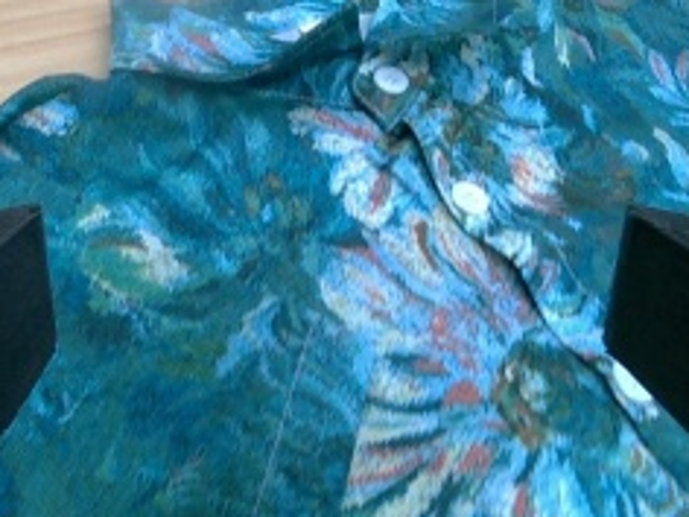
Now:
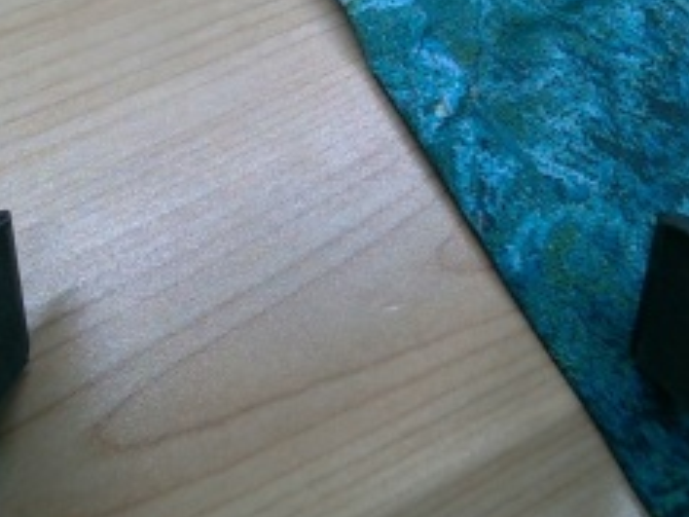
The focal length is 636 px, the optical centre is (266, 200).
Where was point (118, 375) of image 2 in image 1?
out of view
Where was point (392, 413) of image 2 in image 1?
out of view
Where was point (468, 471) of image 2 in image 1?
out of view
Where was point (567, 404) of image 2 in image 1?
out of view
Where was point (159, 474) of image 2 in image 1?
out of view
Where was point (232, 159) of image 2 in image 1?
out of view
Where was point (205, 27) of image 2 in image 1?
out of view
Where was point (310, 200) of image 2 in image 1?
out of view
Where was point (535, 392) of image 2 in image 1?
out of view
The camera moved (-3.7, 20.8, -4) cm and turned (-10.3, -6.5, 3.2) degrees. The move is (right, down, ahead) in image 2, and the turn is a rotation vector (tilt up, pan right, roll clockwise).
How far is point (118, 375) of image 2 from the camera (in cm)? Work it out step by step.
Same point in image 1: out of view, so can't triangulate
Estimated depth ≈ 9.4 cm
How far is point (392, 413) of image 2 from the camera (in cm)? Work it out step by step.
Same point in image 1: out of view, so can't triangulate
Estimated depth ≈ 9.2 cm
